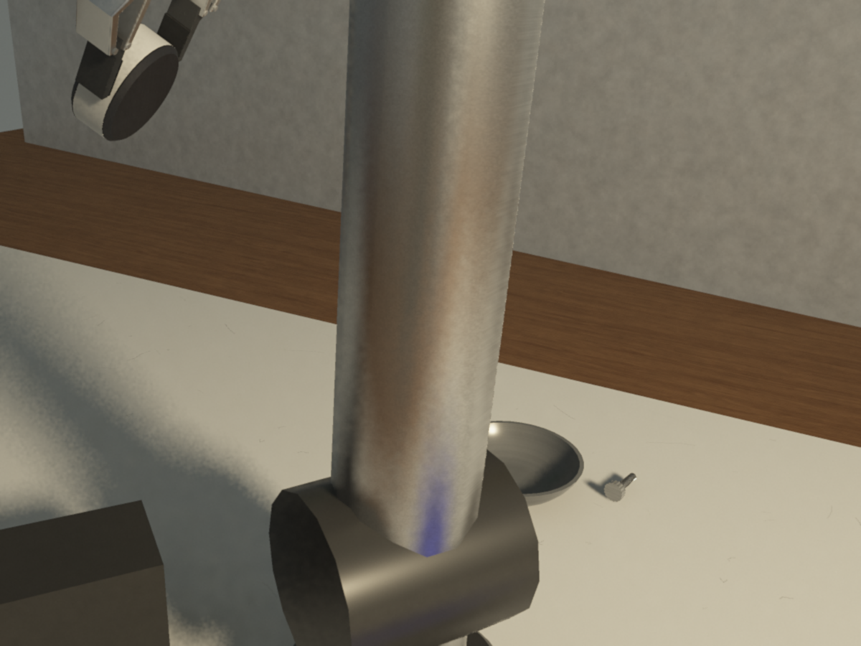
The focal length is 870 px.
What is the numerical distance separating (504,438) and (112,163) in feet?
14.99

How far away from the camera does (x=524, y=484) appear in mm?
615

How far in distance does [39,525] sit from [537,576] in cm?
24.4

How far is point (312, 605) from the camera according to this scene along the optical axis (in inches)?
13.93

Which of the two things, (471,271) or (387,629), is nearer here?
(471,271)

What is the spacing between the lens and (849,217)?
2.97m

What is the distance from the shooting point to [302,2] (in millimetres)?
3833

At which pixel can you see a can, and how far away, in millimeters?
(130, 88), 611 millimeters

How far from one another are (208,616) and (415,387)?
0.829ft

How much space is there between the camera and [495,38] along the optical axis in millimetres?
261

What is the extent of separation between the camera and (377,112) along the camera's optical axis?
27.3cm

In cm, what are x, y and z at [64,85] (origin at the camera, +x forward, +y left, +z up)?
(479.2, 201.6, 130.8)

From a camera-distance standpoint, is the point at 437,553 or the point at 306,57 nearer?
the point at 437,553

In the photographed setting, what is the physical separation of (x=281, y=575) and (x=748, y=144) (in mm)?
3021

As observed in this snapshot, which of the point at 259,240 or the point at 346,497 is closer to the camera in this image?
the point at 346,497

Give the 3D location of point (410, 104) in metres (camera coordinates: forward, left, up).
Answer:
(0.267, 0.006, 0.067)

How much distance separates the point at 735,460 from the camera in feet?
2.19

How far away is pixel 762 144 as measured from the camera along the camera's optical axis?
119.60 inches
